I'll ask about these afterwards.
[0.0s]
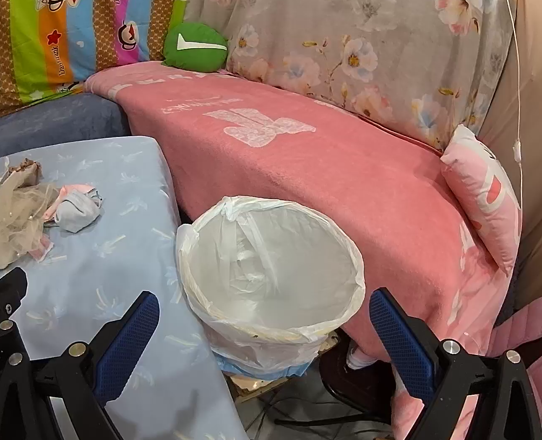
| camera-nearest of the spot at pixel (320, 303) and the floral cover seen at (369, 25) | The spot at pixel (320, 303) |
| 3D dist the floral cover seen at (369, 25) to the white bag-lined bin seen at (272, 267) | 91.6 cm |
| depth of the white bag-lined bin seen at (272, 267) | 48.8 cm |
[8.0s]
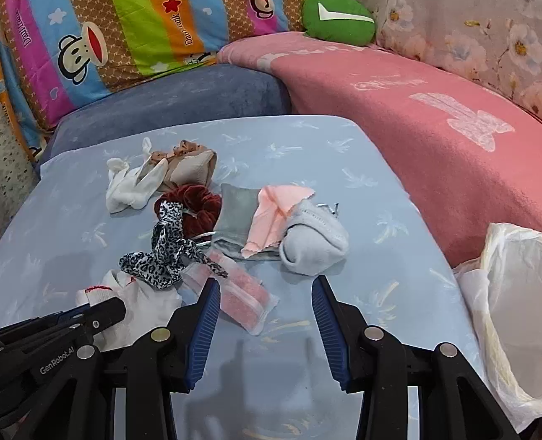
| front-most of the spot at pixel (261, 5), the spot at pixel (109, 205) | The spot at pixel (109, 205) |
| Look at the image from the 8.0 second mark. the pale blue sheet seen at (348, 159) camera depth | 35.0 cm |
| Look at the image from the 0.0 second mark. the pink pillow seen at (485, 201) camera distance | 47.8 cm |
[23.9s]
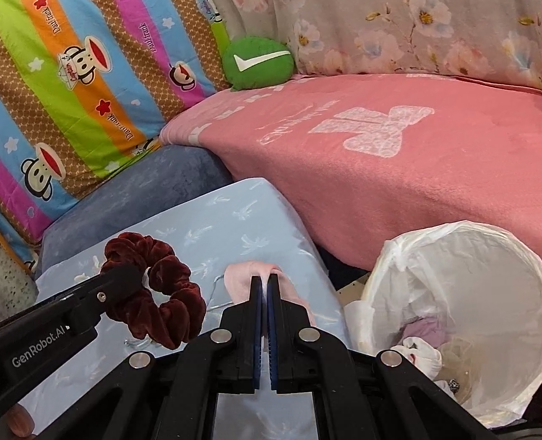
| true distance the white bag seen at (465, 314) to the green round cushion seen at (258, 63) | 123.8 cm |
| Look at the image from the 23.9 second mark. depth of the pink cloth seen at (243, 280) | 13.5 cm |
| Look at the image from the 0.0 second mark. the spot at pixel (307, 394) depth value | 82.4 cm |
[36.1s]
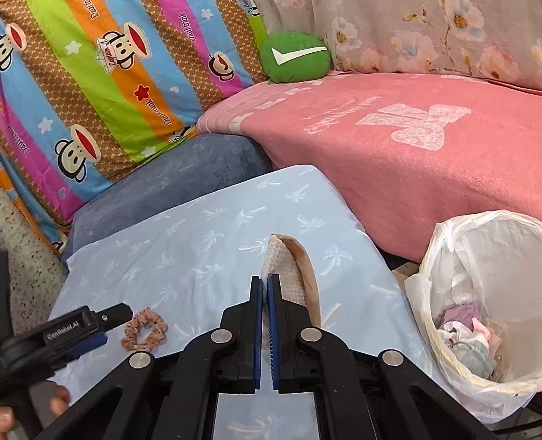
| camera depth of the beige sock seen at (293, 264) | 15.3 cm |
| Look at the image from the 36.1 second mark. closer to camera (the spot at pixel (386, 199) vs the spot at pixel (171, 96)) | The spot at pixel (386, 199) |
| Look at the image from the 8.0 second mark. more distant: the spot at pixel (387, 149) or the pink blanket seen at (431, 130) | The spot at pixel (387, 149) |
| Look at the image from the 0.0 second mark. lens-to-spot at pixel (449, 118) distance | 72.0 cm |
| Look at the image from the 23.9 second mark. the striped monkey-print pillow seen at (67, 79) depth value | 63.6 cm |
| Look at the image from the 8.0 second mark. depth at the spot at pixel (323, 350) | 17.5 cm |
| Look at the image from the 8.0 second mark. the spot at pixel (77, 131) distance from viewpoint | 52.2 cm |
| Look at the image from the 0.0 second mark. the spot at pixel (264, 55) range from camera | 104.9 cm |
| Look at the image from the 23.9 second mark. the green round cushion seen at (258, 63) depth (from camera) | 107.7 cm |
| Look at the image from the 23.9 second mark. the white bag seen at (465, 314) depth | 31.2 cm |
